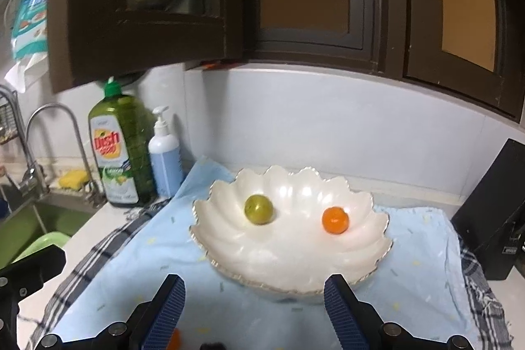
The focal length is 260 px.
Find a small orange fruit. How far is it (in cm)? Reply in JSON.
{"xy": [335, 220], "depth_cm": 38.5}
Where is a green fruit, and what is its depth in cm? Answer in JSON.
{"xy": [258, 208], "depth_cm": 39.9}
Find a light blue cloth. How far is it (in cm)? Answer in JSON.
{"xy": [292, 338], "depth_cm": 25.9}
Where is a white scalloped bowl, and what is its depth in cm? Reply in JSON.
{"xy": [292, 254], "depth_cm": 36.9}
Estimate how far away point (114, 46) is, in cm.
18.8
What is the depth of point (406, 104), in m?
0.359
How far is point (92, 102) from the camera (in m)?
0.475
